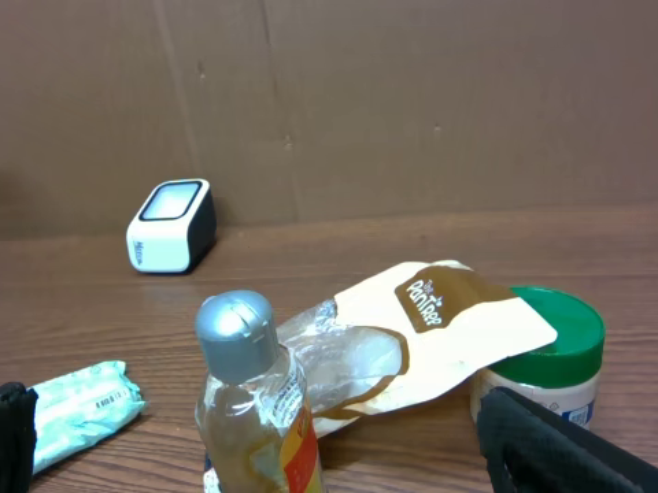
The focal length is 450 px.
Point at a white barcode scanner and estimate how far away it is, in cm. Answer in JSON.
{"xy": [172, 228], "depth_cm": 54.9}
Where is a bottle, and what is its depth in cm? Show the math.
Location: (251, 410)
Edge pixels: (196, 406), (305, 386)
Size in pixels = √((305 − 196)² + (406 − 386)²) = 111 px
Actual size ≈ 4.7 cm
Distance from the camera = focal length × actual size ÷ size in pixels = 450 × 4.7 ÷ 111 = 19.1 cm
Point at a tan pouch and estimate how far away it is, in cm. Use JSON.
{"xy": [416, 327], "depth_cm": 28.8}
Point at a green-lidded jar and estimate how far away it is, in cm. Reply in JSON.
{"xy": [550, 374], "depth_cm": 22.8}
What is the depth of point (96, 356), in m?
0.441
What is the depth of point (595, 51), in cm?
46.9
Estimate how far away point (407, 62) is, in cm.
52.2
